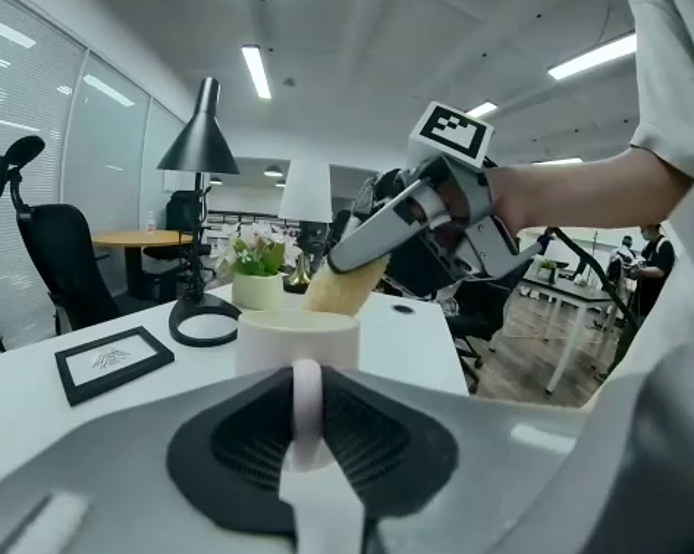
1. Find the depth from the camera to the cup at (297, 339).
0.1 metres
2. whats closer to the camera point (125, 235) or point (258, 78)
Point (125, 235)
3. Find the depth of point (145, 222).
1.9 metres
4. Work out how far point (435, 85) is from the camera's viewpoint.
2.5 metres
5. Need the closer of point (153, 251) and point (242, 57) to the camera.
Point (153, 251)
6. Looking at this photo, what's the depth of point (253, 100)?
3.0 metres
